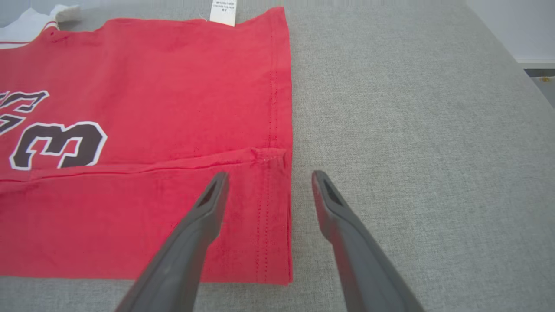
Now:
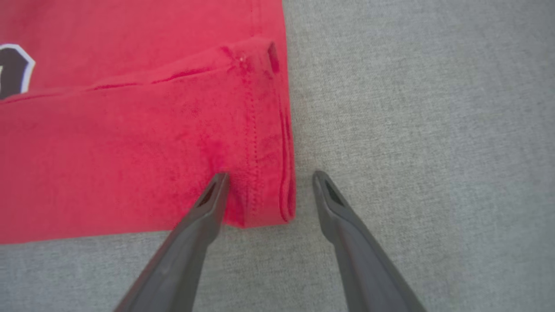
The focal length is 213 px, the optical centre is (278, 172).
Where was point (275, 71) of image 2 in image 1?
[285, 168]
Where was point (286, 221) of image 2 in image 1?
[280, 284]
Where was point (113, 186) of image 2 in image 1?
[153, 241]
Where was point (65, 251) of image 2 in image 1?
[104, 289]
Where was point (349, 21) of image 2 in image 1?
[338, 138]
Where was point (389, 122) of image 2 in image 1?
[362, 215]
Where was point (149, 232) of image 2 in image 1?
hidden
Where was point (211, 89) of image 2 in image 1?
[237, 178]
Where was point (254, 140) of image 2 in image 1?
[263, 219]
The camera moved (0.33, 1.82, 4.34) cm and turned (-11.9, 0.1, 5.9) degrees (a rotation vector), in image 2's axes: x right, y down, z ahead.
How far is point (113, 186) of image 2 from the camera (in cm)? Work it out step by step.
Same point in image 1: (153, 241)
Lens distortion: small
Corrected for the turn = (153, 241) rotated by (11.9, -0.1, -5.9) degrees = (164, 206)
Shift in x = 164 - 113 = 51 px
Pixels from centre = 164 - 278 = -114 px
Depth = (focal length × move right - pixels from centre × move ahead) / shift = (213 × 0.33 - (-114) × 4.34) / 51 = (70.29 - (-494.76)) / 51 = 565.05 / 51 = 11.1 cm
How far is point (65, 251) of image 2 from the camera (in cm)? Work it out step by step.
Same point in image 1: (104, 289)
Lens distortion: too large to triangulate
Depth by eye ≈ 10.4 cm
